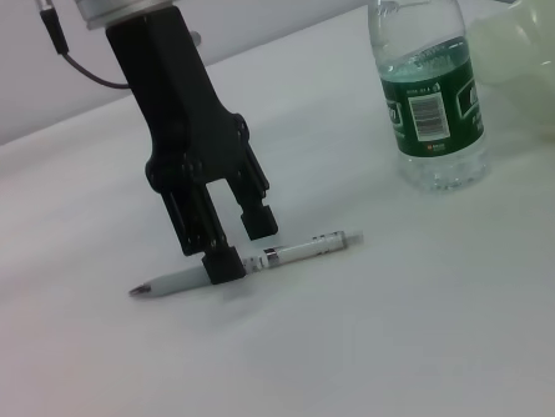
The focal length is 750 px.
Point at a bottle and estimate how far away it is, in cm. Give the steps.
Position in the image: (417, 29)
Endpoints: (375, 58), (464, 38)
Span in pixels = sqrt((464 - 375)^2 + (58 - 38)^2) = 91 px
True span ≈ 5.7 cm
Distance = focal length * true span / span in pixels = 750 * 5.7 / 91 = 47.0 cm
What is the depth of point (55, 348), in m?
0.450
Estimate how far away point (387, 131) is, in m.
0.612
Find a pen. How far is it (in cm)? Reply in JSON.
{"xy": [190, 279], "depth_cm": 46.9}
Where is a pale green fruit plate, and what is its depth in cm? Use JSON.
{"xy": [534, 48], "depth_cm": 62.8}
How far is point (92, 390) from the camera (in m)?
0.408
